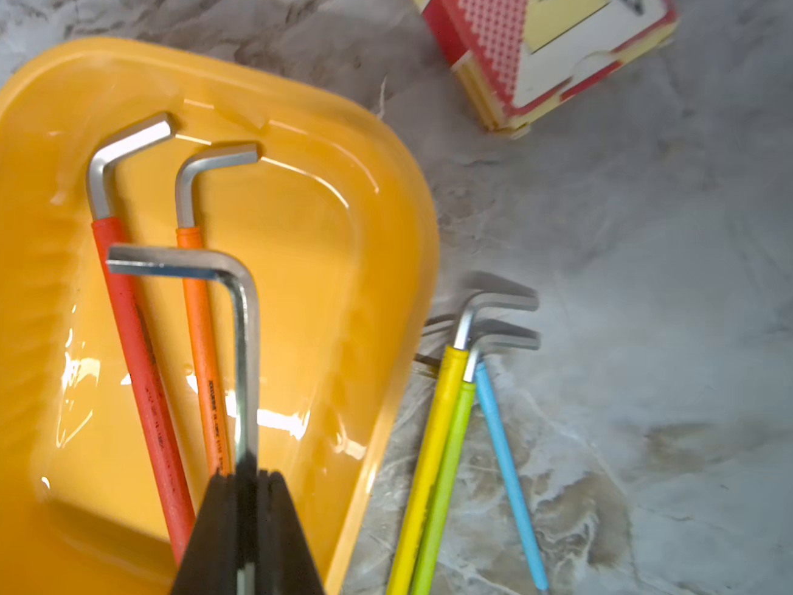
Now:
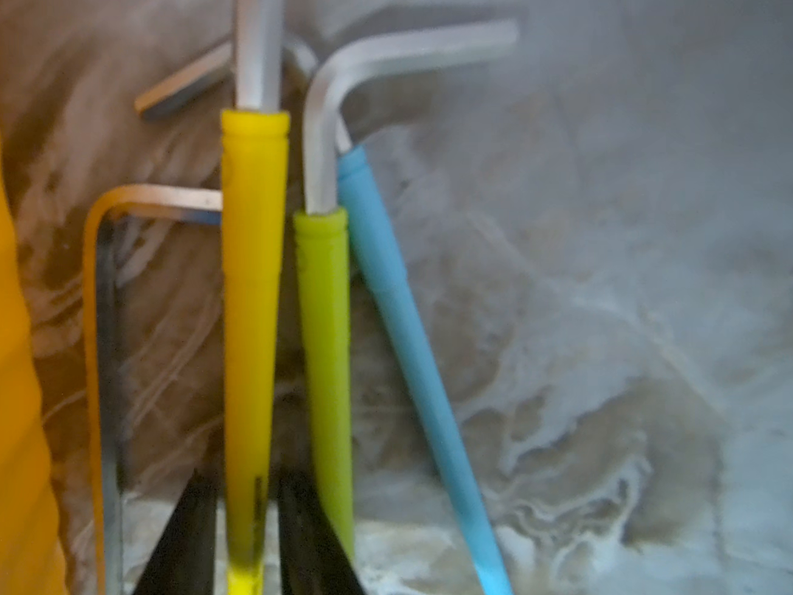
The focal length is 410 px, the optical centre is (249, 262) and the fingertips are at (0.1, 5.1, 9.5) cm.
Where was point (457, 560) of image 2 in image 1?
[506, 560]
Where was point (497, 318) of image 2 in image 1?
[530, 434]
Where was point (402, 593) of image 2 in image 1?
[476, 578]
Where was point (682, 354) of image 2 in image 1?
[606, 464]
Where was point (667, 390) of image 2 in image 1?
[601, 480]
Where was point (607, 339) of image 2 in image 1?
[575, 451]
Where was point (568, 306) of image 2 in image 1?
[558, 434]
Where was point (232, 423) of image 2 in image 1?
[421, 459]
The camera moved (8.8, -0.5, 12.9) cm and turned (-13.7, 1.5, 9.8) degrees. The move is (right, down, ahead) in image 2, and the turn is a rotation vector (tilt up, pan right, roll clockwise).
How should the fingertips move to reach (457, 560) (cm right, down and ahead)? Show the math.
Same point in image 1: (506, 560)
Lens distortion: small, but non-square pixels can throw off triangulation
Estimated depth ≈ 9.9 cm
Right of the camera ≈ 5.1 cm
Down from the camera ≈ 6.8 cm
From the fingertips = (right, down, depth) - fingertips = (5.1, 6.8, 9.9) - (0.1, 5.1, 9.5) = (5.0, 1.7, 0.4) cm
Would the fingertips close on that exact spot? no
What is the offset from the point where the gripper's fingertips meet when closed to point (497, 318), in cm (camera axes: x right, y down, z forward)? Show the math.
Same point in image 1: (530, 434)
Lens distortion: small, but non-square pixels can throw off triangulation
Estimated depth ≈ 7.7 cm
Right of the camera = (x - centre x) * depth / focal length = (497 - 249) * 7.7 / 410 = 4.7 cm
Down from the camera = (y - centre y) * depth / focal length = (318 - 262) * 7.7 / 410 = 1.1 cm
From the fingertips = (right, down, depth) - fingertips = (4.7, 1.1, 7.7) - (0.1, 5.1, 9.5) = (4.6, -4.0, -1.8) cm
Would the fingertips close on that exact spot? no
